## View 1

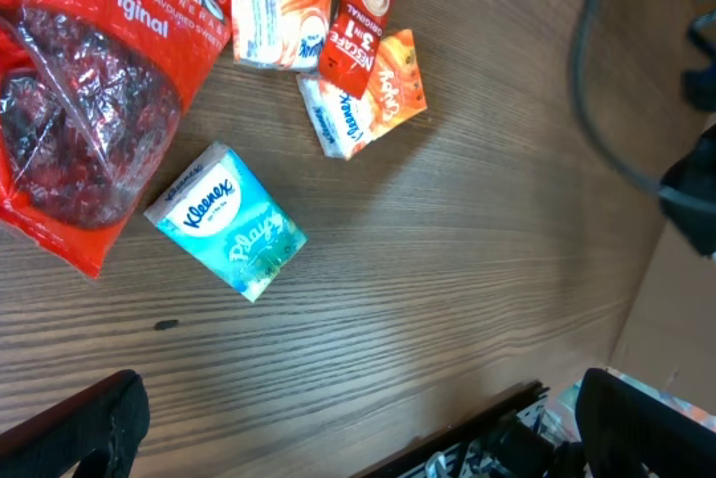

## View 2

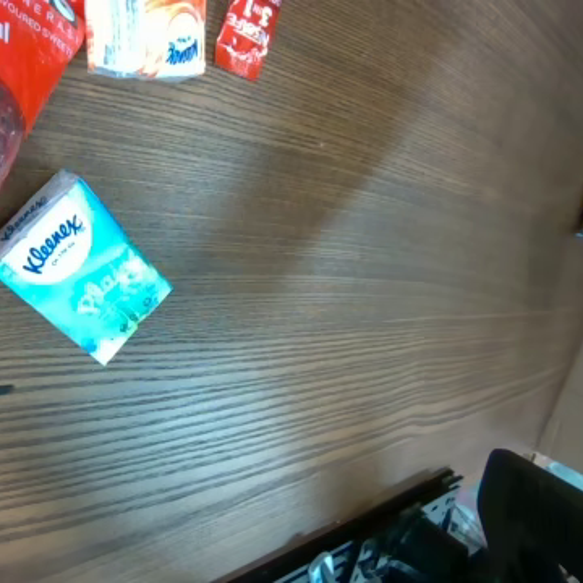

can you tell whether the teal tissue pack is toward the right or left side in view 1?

left

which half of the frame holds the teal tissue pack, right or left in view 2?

left

